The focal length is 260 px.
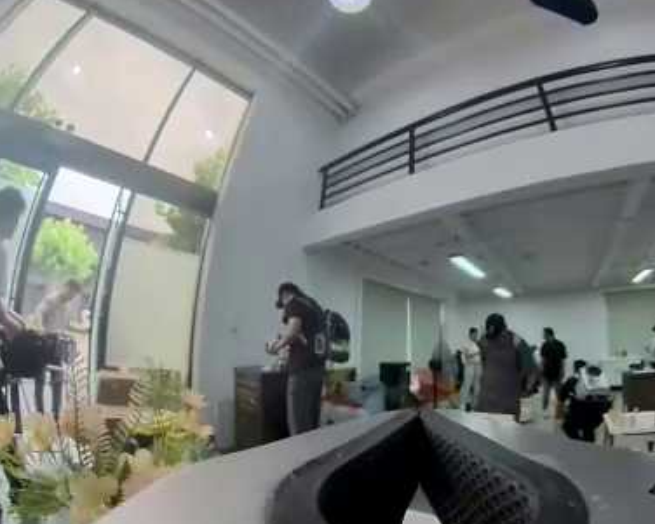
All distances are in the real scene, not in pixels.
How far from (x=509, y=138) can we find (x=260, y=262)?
2977 millimetres

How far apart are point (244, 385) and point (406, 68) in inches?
175.14

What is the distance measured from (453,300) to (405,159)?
12.644 ft

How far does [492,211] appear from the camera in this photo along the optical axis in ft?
8.104

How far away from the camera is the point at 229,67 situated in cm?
320.7

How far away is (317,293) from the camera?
11.821 ft

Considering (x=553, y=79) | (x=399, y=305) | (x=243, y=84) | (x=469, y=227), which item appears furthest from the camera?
(x=399, y=305)

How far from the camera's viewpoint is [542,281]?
3970 millimetres

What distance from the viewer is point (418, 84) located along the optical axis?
3.054m

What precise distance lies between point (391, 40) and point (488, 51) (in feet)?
4.488

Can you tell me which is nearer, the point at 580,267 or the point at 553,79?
the point at 553,79

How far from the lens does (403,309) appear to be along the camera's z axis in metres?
4.704

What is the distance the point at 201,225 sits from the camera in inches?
119.38

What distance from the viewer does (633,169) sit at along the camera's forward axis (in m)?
1.032

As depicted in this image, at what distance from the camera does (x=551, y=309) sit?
418.3cm

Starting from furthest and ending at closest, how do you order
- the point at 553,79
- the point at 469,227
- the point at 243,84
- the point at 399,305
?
1. the point at 399,305
2. the point at 243,84
3. the point at 469,227
4. the point at 553,79

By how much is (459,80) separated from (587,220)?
229.5 cm

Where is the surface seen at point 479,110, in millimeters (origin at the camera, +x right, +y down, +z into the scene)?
(1492, -1663, 2275)

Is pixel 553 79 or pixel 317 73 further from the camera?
pixel 317 73

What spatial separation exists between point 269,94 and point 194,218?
201.7cm

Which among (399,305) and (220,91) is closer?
(220,91)

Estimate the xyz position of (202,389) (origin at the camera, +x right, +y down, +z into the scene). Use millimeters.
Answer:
(-1315, 1235, 2541)

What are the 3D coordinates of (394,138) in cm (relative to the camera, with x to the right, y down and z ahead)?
(75.8, -155.0, 306.0)
